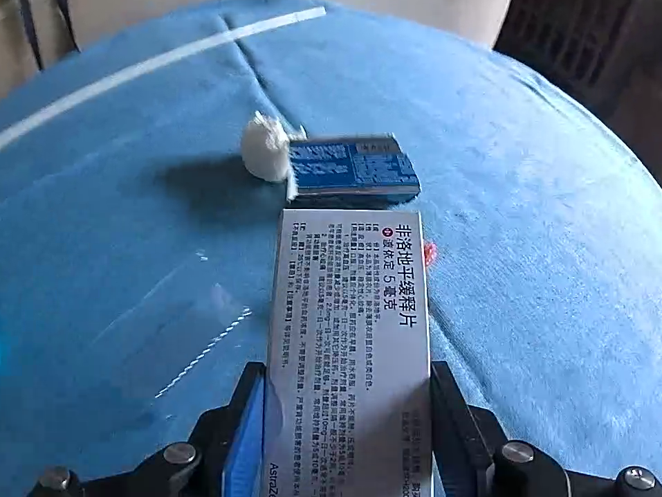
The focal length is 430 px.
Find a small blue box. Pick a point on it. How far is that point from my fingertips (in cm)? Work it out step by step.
Where the fingertips would meet: pixel (341, 375), depth: about 13.1 cm
Small blue box: pixel (348, 171), depth: about 28.8 cm
Forward = object depth - fingertip depth = 28.8 - 13.1 = 15.7 cm
Right of the fingertips: about 0.5 cm
Down from the fingertips: about -9.9 cm
Total distance = sqrt(forward^2 + right^2 + down^2) = sqrt(15.7^2 + 0.5^2 + (-9.9)^2) = 18.6 cm
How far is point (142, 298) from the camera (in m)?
0.245
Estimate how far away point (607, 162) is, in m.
0.433
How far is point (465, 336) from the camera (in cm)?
25.7
